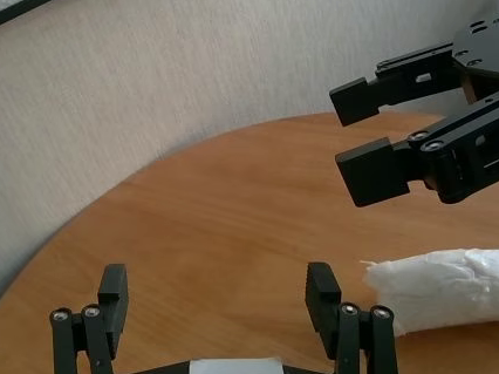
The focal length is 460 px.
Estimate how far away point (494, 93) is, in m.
0.143
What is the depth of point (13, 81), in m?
0.480
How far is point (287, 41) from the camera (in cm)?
69.5
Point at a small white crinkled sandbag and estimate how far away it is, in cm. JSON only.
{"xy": [452, 287], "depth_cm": 29.1}
